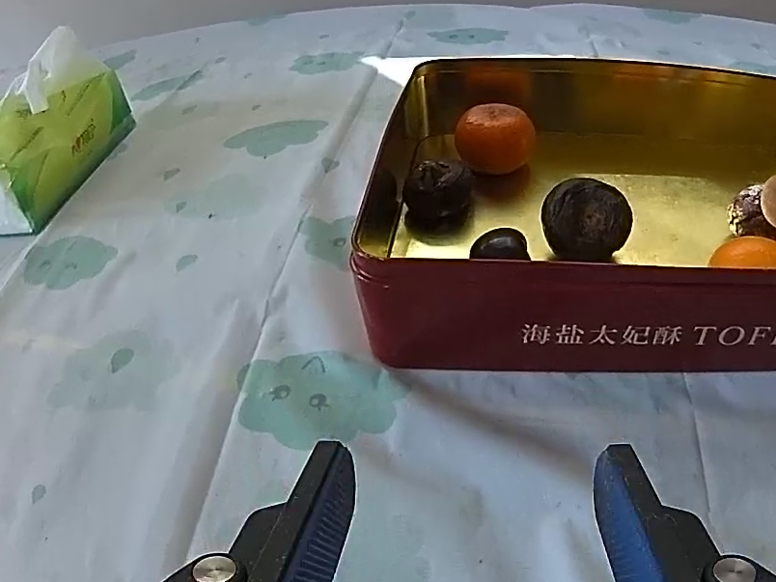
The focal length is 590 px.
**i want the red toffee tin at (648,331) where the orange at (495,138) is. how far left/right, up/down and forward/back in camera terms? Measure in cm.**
4.9 cm to the left, 9.3 cm up and 9.4 cm forward

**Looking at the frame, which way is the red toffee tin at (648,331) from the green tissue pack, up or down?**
down

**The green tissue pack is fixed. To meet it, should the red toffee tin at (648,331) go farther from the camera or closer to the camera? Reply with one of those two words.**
farther

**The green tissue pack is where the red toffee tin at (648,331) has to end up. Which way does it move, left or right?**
left

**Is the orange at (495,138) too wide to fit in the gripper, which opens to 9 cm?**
nope

